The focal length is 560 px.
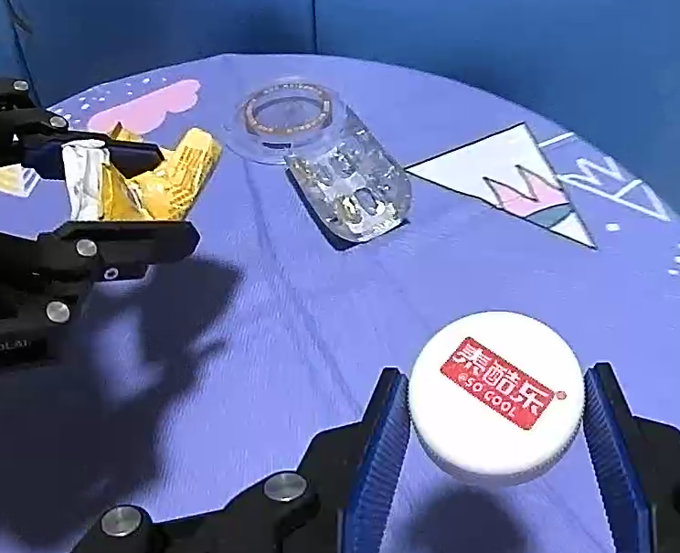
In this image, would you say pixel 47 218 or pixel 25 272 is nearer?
pixel 25 272

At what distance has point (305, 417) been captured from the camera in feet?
0.754

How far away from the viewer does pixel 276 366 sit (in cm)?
24.6

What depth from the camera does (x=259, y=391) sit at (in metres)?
0.238

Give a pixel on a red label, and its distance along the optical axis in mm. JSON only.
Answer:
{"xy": [496, 392], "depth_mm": 115}

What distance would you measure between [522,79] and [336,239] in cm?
25.1

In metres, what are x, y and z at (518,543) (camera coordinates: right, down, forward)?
(0.061, 0.102, 0.187)

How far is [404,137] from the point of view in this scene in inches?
13.36

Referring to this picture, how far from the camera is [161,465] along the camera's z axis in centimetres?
21.9

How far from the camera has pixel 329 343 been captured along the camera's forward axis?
0.251 m

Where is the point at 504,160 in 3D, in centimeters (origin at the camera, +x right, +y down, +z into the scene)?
(9.7, -7.0, 32.1)

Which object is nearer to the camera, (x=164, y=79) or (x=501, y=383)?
(x=501, y=383)

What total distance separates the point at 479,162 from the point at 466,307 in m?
0.107

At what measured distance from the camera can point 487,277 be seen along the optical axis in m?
0.267

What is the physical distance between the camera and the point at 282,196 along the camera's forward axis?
0.311 metres

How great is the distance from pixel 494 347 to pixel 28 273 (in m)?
0.131

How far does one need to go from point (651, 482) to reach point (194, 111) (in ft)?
1.193

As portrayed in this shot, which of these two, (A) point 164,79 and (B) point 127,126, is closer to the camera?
(B) point 127,126
